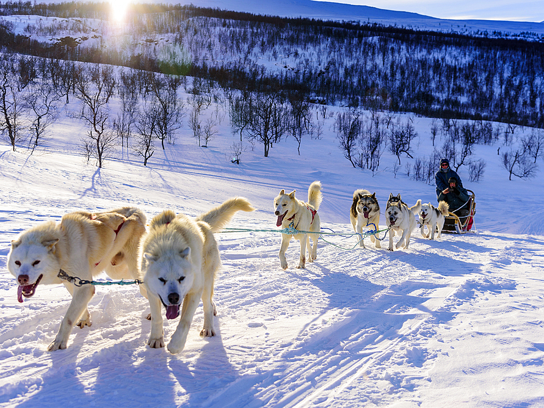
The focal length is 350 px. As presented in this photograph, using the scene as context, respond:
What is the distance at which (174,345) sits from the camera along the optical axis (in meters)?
2.68

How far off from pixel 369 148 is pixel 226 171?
18230 mm

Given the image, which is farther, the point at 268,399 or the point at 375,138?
the point at 375,138

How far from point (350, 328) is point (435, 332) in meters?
0.74

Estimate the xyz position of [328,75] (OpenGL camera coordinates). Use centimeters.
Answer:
(1242, 2851, -7884)

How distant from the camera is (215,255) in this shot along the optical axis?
331 cm

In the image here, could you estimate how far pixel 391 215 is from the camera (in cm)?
767

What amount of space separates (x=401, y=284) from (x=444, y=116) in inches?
2464

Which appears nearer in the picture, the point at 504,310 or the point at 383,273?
the point at 504,310

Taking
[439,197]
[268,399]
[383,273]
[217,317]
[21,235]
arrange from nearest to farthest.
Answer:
1. [268,399]
2. [21,235]
3. [217,317]
4. [383,273]
5. [439,197]

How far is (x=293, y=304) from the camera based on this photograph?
13.2 feet

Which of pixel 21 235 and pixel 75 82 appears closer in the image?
pixel 21 235

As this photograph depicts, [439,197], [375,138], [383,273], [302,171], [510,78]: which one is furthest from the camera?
[510,78]

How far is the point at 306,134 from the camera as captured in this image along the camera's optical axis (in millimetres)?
47069

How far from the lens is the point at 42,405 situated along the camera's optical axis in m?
2.20

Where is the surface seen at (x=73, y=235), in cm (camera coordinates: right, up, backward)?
(-176, -28, -309)

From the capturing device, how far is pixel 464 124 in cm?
5096

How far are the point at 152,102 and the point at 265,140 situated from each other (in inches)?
740

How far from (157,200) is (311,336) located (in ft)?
39.1

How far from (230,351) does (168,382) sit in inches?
23.3

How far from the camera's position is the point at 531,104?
70498 mm

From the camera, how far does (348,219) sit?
16769 mm

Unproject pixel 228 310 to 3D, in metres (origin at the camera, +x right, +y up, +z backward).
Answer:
(-0.47, -1.15, -3.80)
